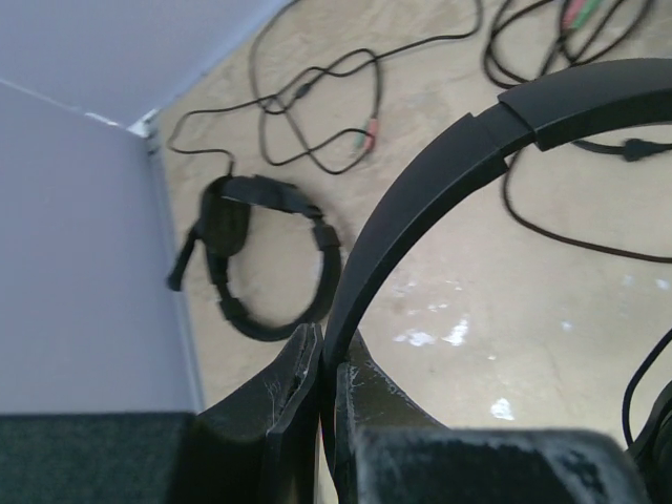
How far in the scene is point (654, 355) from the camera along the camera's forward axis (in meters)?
0.306

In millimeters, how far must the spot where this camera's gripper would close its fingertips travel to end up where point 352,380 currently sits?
56

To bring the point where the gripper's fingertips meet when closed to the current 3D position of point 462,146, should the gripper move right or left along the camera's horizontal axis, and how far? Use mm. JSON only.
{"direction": "right", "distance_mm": 25}

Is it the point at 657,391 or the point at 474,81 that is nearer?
the point at 657,391

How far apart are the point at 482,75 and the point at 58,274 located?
514mm

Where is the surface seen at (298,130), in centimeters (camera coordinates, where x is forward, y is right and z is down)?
(52.5, -4.3, -14.0)

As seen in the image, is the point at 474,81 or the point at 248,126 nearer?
the point at 474,81

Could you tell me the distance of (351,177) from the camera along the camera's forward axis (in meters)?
0.475

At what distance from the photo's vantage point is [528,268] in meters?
0.362

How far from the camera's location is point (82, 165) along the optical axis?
0.632 meters

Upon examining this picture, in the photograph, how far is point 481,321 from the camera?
0.378 metres

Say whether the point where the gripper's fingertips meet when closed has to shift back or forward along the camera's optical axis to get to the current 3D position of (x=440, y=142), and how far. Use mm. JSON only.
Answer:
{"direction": "back", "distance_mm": 55}

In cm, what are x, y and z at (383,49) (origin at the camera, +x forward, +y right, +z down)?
(47.5, 5.1, -21.4)

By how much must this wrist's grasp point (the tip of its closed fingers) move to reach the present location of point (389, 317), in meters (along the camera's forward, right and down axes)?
(0.280, 0.052, 0.036)

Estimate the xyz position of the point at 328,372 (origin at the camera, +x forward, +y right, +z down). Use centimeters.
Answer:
(10.1, -0.2, 2.7)

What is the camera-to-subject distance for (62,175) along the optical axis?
599mm

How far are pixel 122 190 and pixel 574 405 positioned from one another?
0.628 m

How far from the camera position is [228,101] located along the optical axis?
603 millimetres

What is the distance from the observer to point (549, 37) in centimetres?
37.9

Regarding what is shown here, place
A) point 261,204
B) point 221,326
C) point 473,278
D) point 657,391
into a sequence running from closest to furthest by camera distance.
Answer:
point 657,391 → point 473,278 → point 261,204 → point 221,326

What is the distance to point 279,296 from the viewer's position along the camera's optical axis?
1.653 ft

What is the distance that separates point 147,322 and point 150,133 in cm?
30.8

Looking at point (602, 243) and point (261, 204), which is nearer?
point (602, 243)

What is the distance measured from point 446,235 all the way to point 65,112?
56.7 centimetres

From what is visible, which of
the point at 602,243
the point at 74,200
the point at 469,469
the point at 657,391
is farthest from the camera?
the point at 74,200

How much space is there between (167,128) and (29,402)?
0.399 meters

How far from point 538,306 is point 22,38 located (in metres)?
0.644
